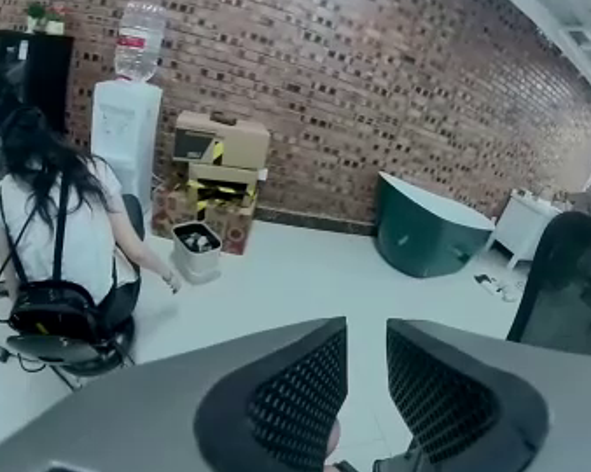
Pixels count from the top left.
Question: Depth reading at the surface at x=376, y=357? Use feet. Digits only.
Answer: 4.4

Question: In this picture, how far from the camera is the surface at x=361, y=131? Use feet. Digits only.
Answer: 6.1

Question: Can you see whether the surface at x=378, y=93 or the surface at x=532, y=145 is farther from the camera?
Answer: surface at x=532, y=145

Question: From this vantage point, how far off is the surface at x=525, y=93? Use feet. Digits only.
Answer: 5.4

